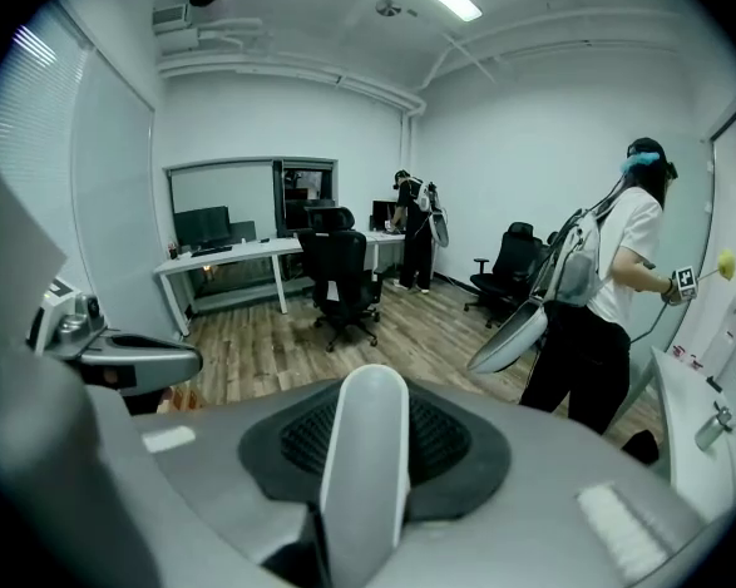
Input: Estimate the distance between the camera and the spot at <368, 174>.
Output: It's 2.5 meters away.
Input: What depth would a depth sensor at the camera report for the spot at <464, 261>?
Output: 2.6 meters from the camera.
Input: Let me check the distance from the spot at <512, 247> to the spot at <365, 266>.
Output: Somewhere around 2.1 meters.
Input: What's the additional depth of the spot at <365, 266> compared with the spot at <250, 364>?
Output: The spot at <365, 266> is farther by 1.6 meters.
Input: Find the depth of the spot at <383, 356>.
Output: Depth: 1.5 meters.
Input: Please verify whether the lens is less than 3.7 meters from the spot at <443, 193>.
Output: yes
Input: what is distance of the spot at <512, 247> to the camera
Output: Close to 1.9 meters.
